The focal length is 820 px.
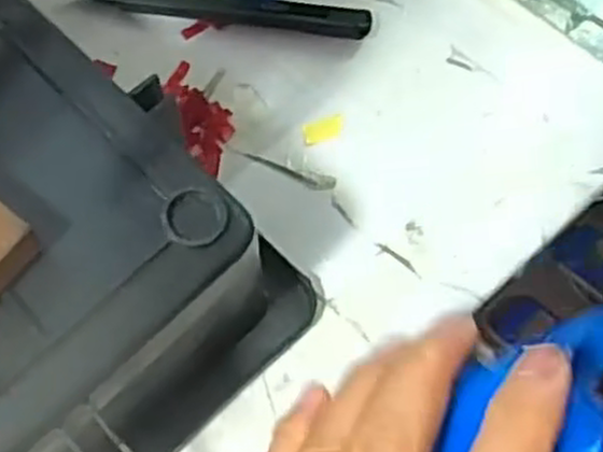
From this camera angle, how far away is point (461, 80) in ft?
1.25

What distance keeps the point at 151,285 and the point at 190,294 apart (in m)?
0.01

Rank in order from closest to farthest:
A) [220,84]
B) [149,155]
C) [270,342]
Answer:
[149,155]
[270,342]
[220,84]

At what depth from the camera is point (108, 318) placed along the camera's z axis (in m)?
0.24

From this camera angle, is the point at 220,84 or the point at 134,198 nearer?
the point at 134,198

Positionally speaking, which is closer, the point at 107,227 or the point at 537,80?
the point at 107,227

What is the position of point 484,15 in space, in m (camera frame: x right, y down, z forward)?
(0.083, -0.099, 0.396)

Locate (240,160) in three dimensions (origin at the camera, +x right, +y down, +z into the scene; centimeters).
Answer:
(-2.8, -2.9, 35.9)

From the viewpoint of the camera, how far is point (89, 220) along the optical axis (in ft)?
0.82

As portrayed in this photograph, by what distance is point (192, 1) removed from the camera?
0.39 meters

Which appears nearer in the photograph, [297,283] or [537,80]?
[297,283]

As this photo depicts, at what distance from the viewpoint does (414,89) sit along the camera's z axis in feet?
1.24

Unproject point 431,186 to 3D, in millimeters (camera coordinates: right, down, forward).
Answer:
(53, -18, 362)

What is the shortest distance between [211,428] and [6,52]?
162 mm

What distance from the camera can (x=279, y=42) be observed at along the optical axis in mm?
382

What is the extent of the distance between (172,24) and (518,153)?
0.17m

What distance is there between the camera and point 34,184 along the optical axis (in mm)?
256

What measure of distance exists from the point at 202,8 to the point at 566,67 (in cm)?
16.6

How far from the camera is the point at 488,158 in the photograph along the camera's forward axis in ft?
1.21

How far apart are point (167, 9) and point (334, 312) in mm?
164

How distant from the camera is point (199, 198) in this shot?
9.98 inches

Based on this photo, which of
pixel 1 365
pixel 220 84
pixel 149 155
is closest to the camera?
pixel 1 365

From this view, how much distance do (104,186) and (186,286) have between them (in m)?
0.04
